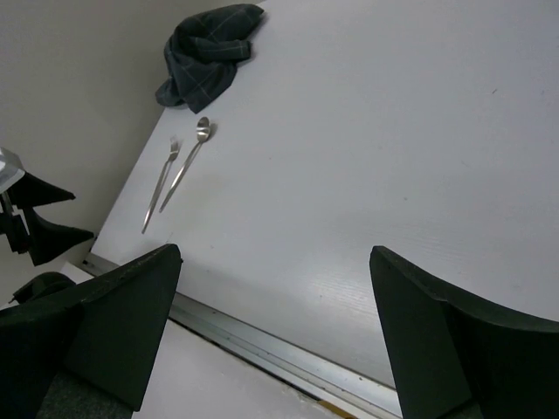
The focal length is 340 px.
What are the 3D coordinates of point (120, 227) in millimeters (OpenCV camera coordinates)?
(-364, 45, 746)

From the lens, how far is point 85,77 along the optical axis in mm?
795

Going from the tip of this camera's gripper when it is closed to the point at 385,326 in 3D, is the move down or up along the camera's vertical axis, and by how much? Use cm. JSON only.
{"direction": "down", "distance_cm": 2.5}

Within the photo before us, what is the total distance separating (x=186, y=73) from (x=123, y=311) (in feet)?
2.324

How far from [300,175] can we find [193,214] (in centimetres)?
22.5

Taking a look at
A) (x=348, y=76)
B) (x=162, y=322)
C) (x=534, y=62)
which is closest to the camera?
(x=162, y=322)

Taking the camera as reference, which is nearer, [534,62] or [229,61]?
[534,62]

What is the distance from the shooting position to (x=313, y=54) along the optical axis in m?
0.616

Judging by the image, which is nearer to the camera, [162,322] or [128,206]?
[162,322]

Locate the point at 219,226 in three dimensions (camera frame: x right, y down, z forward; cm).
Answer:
(-11.0, 3.2, 55.8)

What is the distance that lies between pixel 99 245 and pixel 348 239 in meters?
0.614

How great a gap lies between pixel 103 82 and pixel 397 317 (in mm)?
927

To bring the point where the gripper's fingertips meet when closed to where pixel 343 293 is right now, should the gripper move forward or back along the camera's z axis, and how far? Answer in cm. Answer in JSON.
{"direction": "forward", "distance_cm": 23.9}

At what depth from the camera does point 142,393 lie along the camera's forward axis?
4.44 inches

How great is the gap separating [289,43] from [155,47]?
447 mm

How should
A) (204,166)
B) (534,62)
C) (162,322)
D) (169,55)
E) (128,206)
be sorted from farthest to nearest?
(128,206)
(169,55)
(204,166)
(534,62)
(162,322)

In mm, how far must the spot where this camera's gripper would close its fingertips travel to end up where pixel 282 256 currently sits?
314

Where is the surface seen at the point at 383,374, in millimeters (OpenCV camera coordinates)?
(93, 162, 329)

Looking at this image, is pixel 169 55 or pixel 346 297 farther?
pixel 169 55

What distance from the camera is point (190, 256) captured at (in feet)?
1.865

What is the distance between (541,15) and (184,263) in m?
0.590

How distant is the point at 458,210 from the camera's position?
35.4 cm

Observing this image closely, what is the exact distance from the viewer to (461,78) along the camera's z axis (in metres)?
0.418

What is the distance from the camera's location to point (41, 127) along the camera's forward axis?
74.0cm

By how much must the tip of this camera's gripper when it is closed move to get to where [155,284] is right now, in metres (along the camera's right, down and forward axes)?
(-0.041, 0.008, -0.029)

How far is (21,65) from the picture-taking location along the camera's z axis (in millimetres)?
705

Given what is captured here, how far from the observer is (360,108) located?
493 mm
